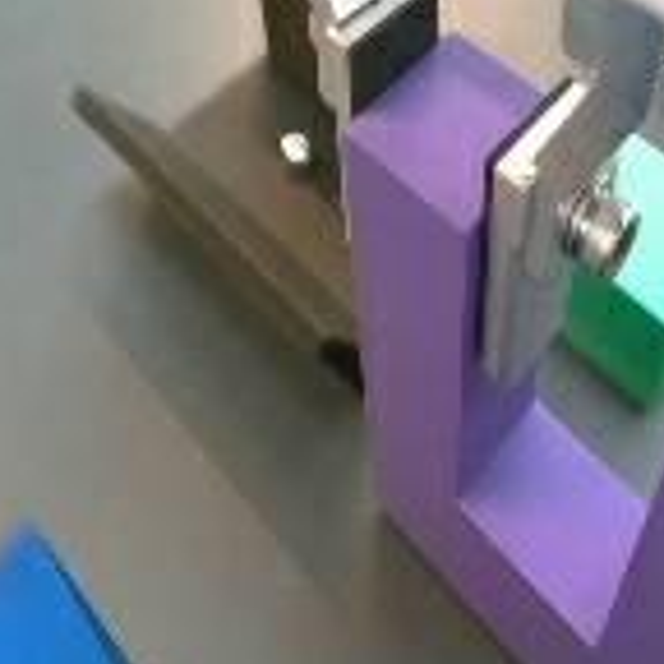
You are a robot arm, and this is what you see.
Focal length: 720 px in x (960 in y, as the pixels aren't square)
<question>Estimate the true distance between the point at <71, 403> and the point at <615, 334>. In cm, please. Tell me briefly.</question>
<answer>Roughly 17.2 centimeters in a straight line.</answer>
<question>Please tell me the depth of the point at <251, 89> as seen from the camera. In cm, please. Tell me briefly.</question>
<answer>Somewhere near 29.7 centimeters.</answer>
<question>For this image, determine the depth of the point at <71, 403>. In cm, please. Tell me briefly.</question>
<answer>Looks like 24.0 centimeters.</answer>
